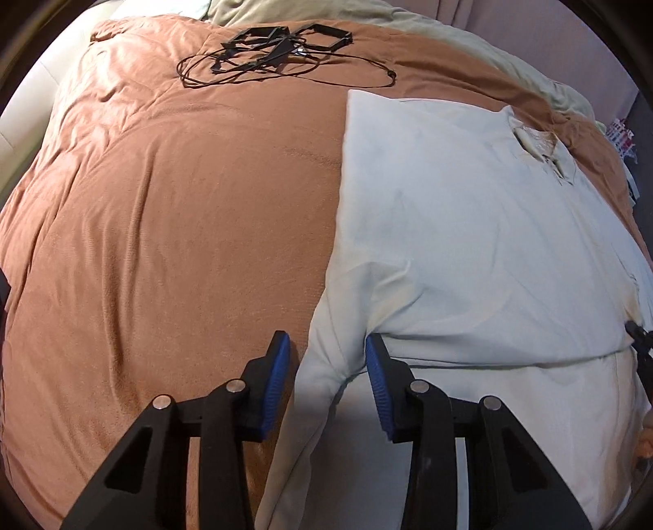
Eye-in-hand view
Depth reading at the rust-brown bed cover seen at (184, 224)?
15.8 cm

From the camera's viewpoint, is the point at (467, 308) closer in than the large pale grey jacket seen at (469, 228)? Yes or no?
yes

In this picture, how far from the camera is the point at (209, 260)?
14.6 cm

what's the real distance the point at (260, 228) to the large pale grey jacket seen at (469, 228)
14.9 cm

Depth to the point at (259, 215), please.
16.4 cm

